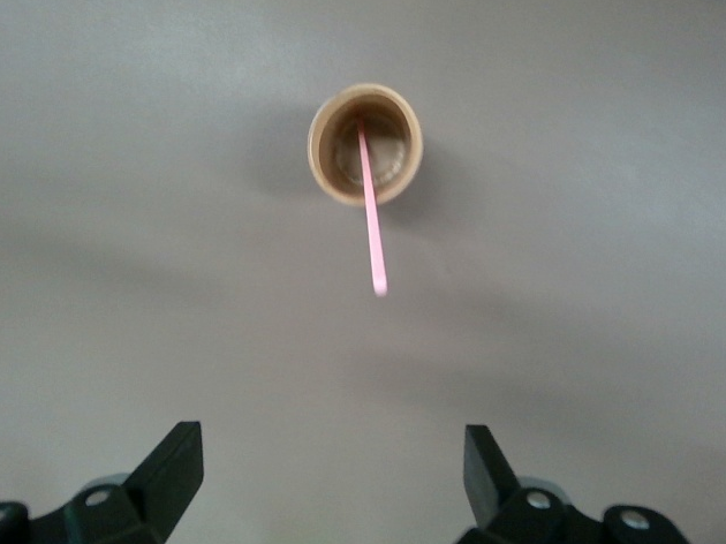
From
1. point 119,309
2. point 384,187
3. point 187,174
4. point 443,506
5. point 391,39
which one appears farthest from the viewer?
point 443,506

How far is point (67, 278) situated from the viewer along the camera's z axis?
0.474m

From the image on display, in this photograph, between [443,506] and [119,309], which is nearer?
[119,309]

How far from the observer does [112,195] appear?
451 millimetres

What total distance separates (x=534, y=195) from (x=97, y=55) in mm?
440

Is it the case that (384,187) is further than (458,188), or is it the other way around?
(458,188)

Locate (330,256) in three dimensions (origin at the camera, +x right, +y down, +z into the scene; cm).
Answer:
(-3.3, -1.6, 45.7)

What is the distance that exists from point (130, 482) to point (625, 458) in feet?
1.784

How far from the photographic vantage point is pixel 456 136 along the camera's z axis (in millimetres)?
425

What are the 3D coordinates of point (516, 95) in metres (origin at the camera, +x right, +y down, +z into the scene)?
(0.144, -0.166, 0.414)

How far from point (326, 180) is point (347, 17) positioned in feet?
0.569

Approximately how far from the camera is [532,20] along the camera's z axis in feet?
1.310

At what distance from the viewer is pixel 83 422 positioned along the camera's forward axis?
20.20 inches

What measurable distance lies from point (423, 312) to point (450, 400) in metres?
0.106

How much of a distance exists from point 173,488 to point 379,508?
0.458 metres

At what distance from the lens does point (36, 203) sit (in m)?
0.456

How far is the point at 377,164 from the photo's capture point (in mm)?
424

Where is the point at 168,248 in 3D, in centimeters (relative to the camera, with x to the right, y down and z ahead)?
(-20.1, -2.5, 46.2)

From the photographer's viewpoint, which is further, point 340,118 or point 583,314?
point 583,314

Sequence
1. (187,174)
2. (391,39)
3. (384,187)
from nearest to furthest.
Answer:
(384,187) → (391,39) → (187,174)

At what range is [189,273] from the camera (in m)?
0.467

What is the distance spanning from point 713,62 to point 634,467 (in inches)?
16.69

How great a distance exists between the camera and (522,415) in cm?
48.9
